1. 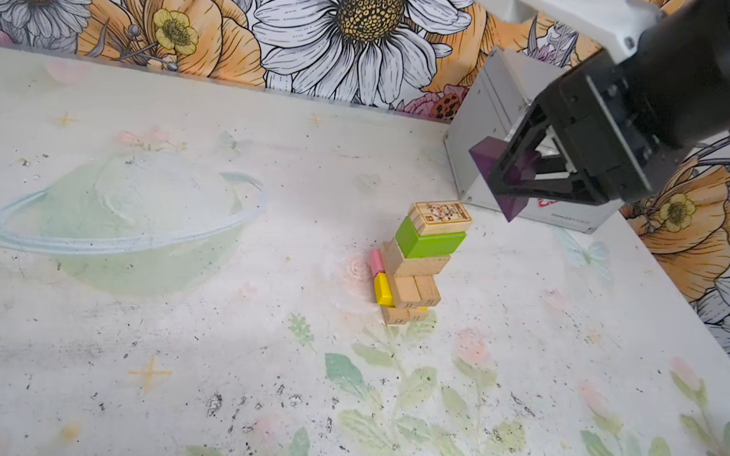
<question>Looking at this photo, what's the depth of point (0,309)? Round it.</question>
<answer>0.31 m</answer>
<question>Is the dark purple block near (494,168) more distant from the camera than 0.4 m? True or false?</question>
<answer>False</answer>
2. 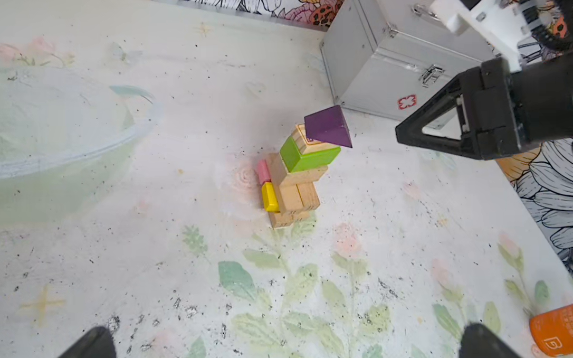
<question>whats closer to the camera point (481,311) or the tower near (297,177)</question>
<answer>The tower near (297,177)</answer>
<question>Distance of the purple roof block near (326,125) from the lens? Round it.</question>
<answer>0.37 m</answer>
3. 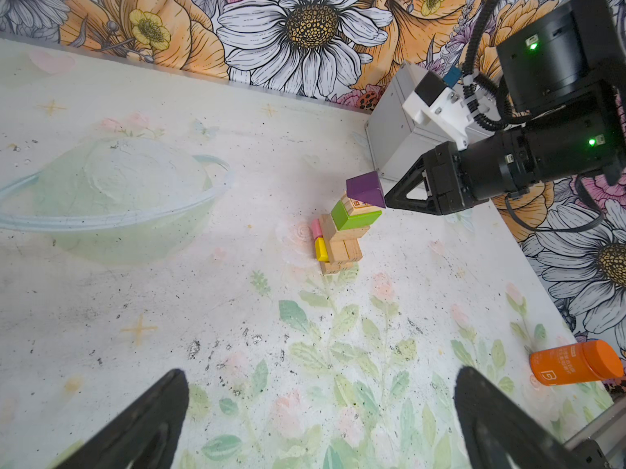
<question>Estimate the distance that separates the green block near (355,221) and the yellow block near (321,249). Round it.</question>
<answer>0.07 m</answer>
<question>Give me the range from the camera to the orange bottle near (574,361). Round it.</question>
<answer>0.43 m</answer>
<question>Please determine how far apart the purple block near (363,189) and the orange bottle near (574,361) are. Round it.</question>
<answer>0.44 m</answer>
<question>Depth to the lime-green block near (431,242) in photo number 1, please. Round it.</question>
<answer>0.39 m</answer>
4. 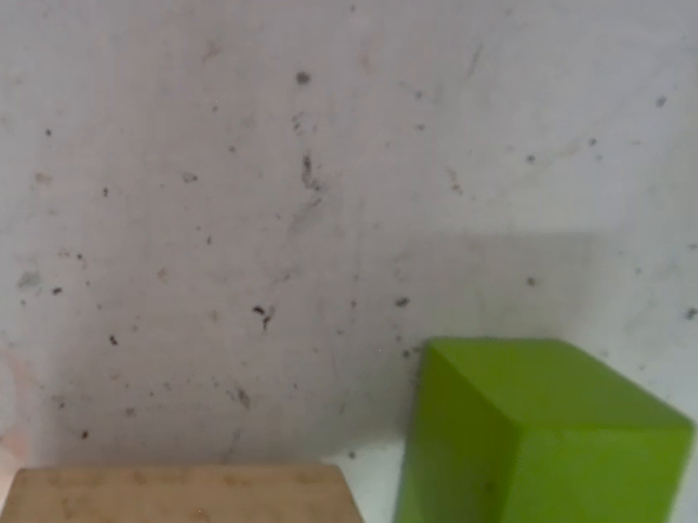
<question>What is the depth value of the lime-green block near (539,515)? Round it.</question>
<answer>0.10 m</answer>
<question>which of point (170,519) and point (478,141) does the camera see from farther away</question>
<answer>Point (478,141)</answer>
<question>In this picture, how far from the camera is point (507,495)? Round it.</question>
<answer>0.10 m</answer>
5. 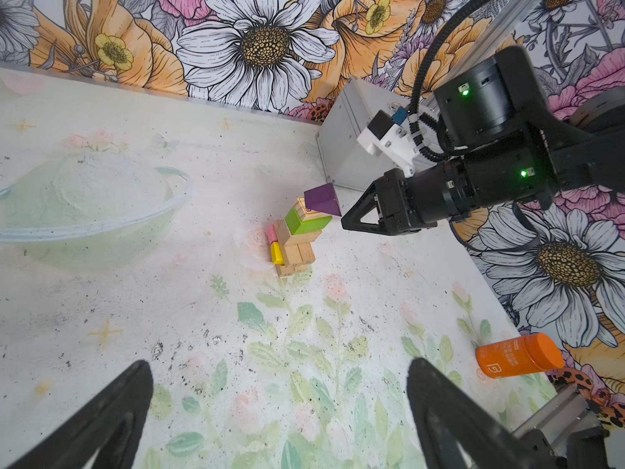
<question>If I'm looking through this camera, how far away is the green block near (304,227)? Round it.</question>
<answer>0.38 m</answer>
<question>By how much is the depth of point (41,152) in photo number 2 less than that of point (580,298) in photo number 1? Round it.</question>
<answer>0.20 m</answer>
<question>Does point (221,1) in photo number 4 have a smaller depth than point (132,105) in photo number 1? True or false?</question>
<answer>True</answer>
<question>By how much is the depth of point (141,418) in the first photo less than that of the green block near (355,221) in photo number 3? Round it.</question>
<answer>0.07 m</answer>
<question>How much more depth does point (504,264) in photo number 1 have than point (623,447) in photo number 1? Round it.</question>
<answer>0.13 m</answer>
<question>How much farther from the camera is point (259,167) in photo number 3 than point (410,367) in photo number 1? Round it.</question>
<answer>0.07 m</answer>
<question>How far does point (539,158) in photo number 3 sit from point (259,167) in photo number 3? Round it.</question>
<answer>0.38 m</answer>
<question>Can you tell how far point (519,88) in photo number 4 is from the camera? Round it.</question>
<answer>0.11 m</answer>
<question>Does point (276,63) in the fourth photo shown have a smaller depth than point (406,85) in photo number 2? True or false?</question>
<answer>True</answer>
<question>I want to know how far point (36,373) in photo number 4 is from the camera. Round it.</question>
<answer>0.09 m</answer>
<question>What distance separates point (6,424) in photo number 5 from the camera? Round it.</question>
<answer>0.21 m</answer>
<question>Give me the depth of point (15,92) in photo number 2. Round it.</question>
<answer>0.40 m</answer>
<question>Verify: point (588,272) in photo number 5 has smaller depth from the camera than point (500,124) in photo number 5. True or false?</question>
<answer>False</answer>
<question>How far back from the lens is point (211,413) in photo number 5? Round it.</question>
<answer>0.29 m</answer>
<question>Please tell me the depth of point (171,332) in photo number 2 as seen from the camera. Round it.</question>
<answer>0.35 m</answer>
